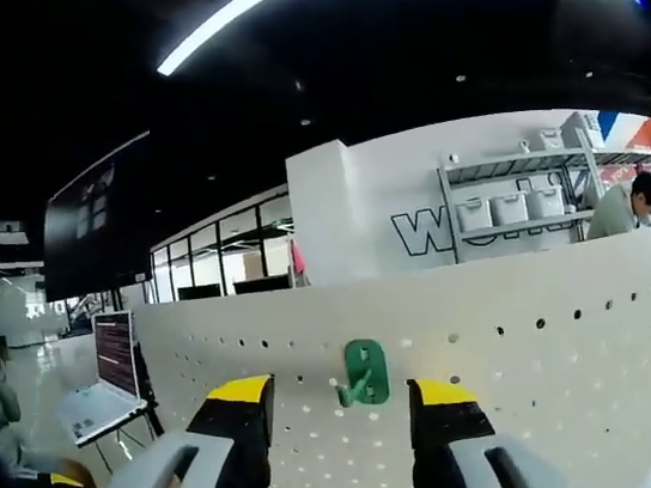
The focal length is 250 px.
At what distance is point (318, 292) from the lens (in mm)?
153

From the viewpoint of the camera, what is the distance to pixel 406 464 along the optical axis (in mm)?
120

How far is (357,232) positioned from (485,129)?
1848 mm

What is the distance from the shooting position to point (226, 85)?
1.785 metres

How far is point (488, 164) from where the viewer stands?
5.760 ft

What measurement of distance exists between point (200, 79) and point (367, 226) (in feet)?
7.355

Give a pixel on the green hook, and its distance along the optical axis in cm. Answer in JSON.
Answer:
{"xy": [364, 373], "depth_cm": 13.7}

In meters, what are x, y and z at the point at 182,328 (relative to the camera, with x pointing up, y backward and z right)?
(-0.086, -0.226, -0.152)

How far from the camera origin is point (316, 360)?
15.3 centimetres

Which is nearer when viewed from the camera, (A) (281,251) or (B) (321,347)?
(B) (321,347)

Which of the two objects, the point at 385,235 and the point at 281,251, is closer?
the point at 385,235

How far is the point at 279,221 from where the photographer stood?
3877mm

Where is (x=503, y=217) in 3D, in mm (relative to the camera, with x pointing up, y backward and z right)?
(238, -1640, 1394)

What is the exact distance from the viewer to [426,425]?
65mm

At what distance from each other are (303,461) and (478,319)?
0.185 m

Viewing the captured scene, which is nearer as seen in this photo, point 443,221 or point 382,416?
point 382,416

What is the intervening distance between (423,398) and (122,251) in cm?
59.7

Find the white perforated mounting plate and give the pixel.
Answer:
(561,363)

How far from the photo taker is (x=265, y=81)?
185.6cm
